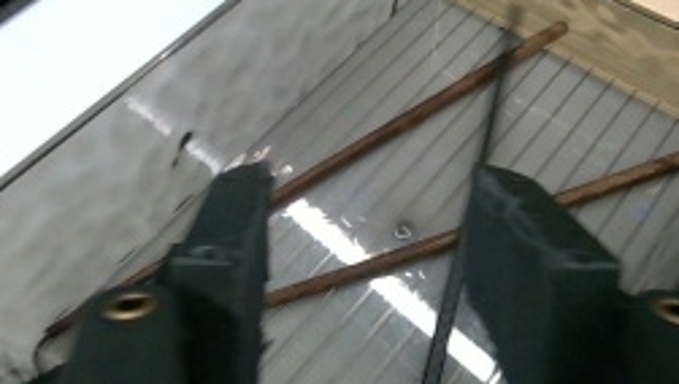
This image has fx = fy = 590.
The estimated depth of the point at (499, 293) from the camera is 3.5 inches.
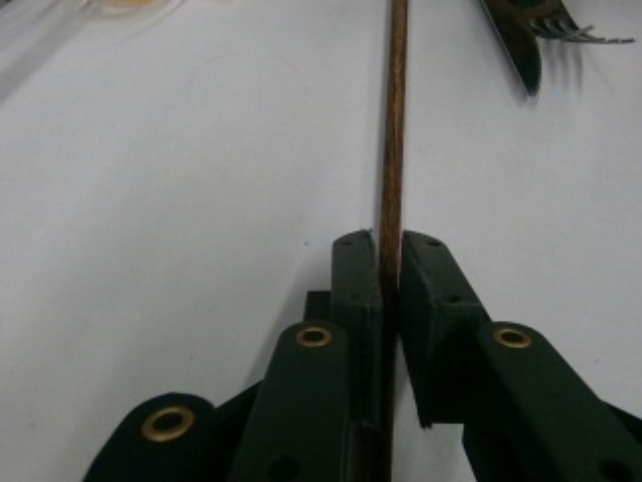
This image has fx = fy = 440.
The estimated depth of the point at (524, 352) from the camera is 2.4 inches.
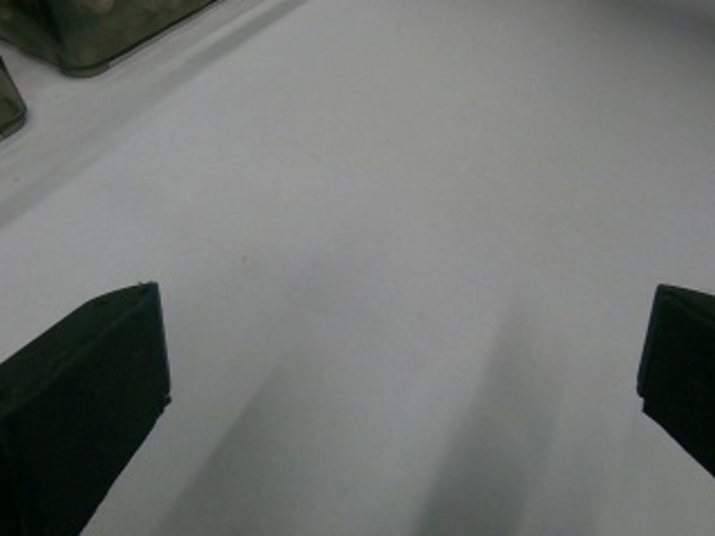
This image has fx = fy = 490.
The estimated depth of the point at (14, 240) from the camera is 5.6 inches.
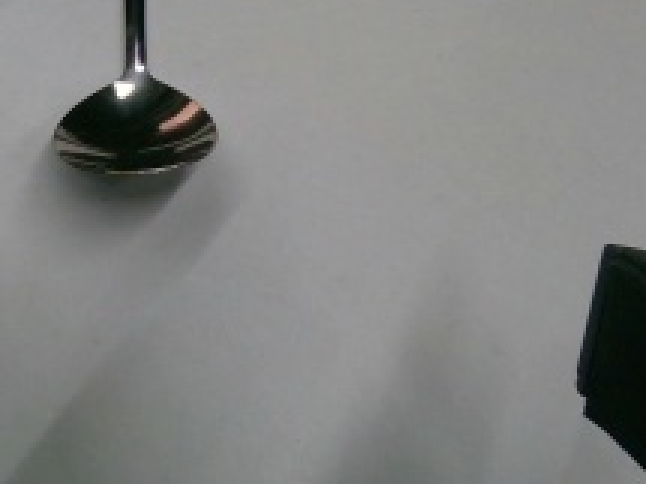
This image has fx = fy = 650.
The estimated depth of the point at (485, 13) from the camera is 8.4 inches.
